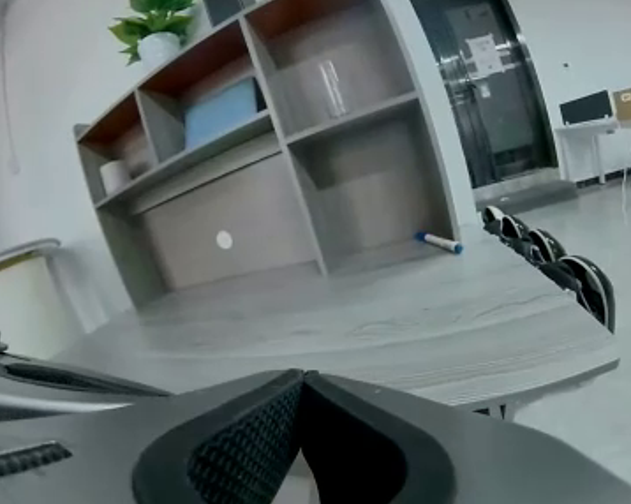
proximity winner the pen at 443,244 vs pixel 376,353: Pixel 376,353.
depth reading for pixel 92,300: 39.2 inches.
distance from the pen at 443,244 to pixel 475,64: 126.7 inches.
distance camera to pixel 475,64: 91.9 inches.
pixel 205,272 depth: 29.9 inches.
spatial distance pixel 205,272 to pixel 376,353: 25.0 inches.
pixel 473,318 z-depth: 10.1 inches.
